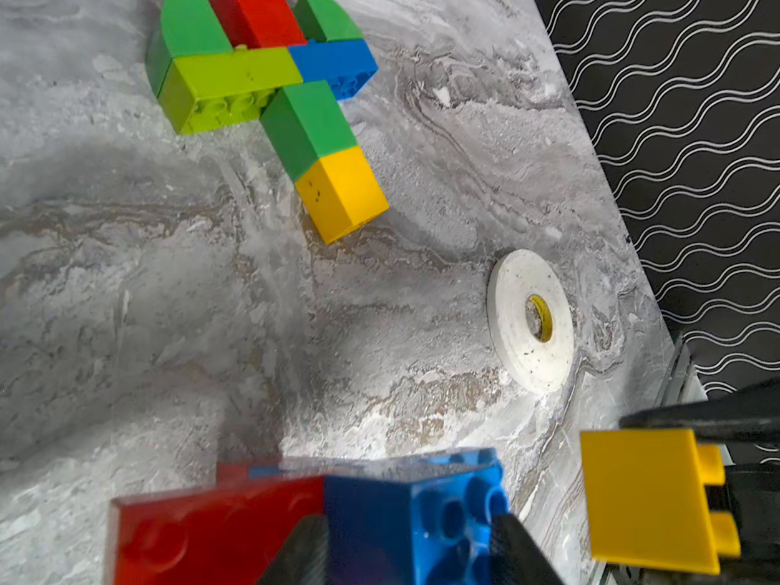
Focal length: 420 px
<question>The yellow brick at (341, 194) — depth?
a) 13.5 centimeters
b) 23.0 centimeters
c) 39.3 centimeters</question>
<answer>b</answer>
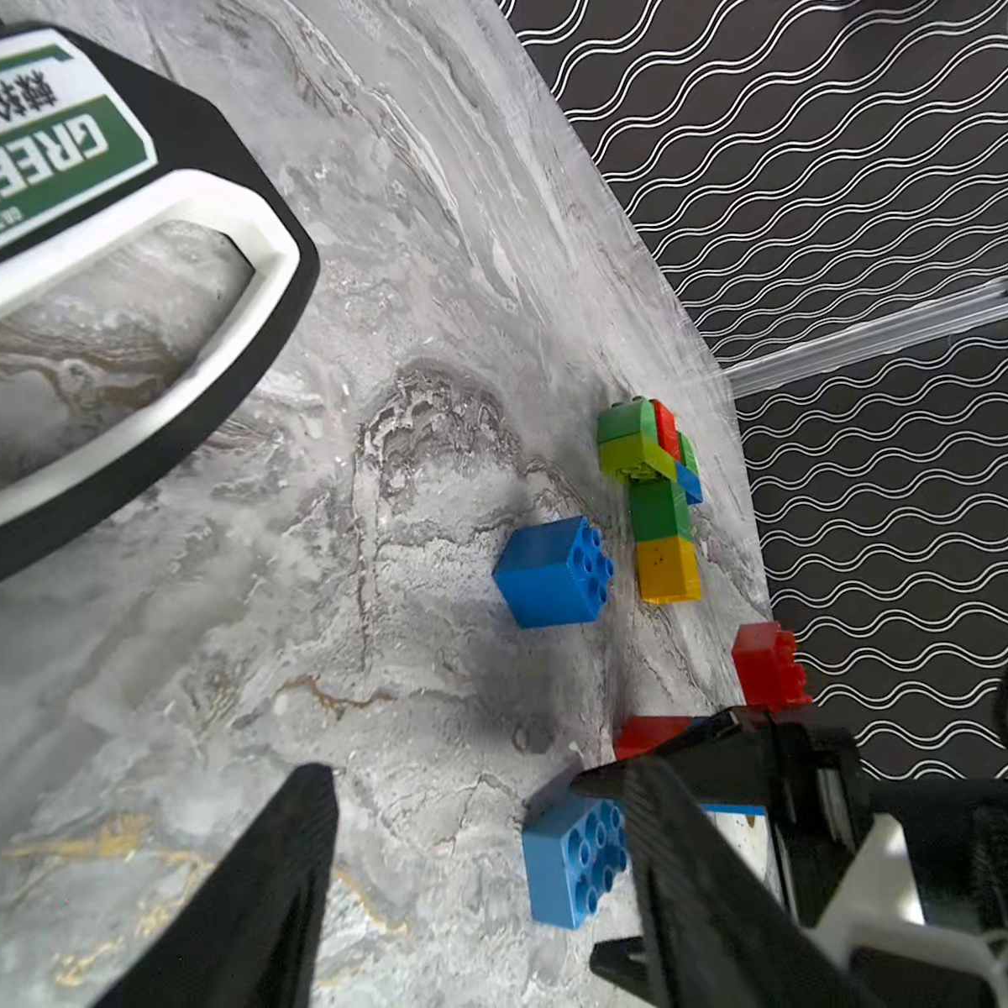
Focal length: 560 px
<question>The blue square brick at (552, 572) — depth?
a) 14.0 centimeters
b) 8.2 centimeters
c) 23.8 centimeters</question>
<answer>c</answer>
